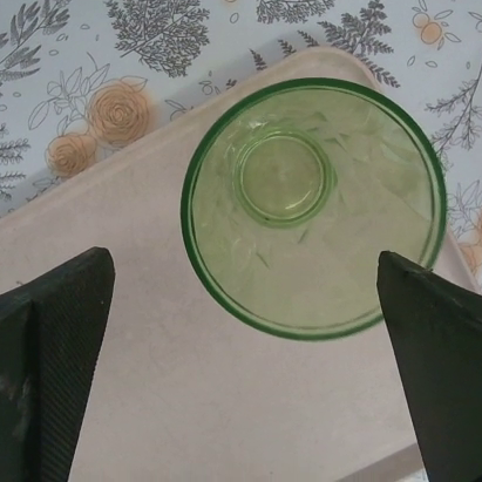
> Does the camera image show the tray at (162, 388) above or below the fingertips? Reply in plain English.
The tray at (162, 388) appears below the fingertips in the camera image.
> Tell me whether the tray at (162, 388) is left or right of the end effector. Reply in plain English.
Aligning the TCP with the tray at (162, 388) requires a shift to the left.
